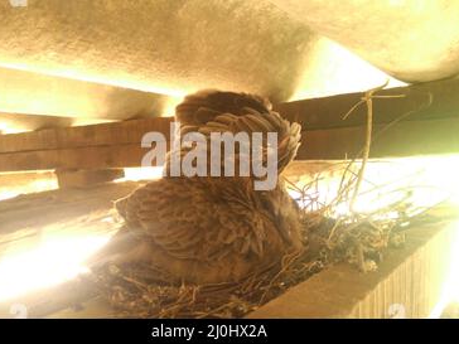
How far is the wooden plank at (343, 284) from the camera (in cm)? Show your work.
Opposite edges: (248, 317), (456, 222)
Actual span ~ 16.5 cm
Apparent span = sqrt((456 - 248)**2 + (317 - 222)**2) = 229 px
Focal length ~ 320 px
Distance from the camera = focal length * actual span / apparent span = 320 * 16.5 / 229 = 23.1 cm
